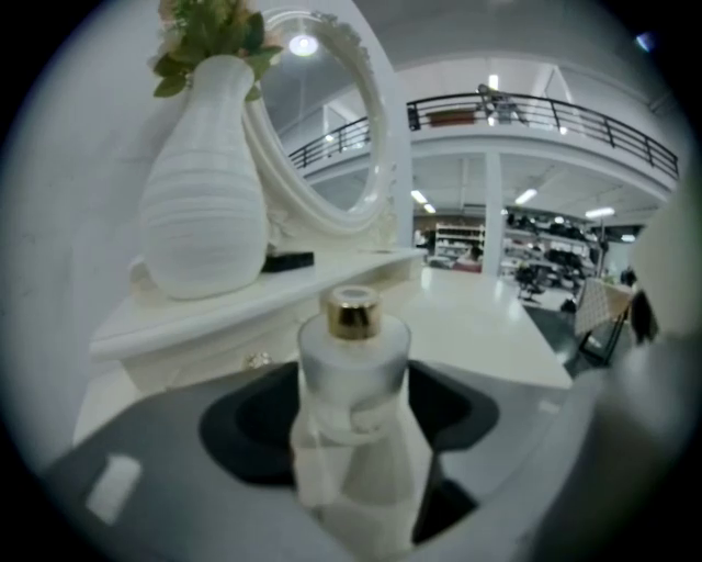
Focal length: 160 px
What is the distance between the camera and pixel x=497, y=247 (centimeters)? The camera is 193.4 centimeters from pixel x=497, y=247.
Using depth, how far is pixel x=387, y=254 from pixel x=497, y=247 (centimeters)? They're about 259.8 centimeters apart.
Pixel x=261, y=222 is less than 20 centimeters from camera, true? yes
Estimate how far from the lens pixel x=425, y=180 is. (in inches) It's 132.5 inches away.
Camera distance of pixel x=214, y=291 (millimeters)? That's 91 millimeters.
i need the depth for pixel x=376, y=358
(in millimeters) I'd say 67 millimeters.
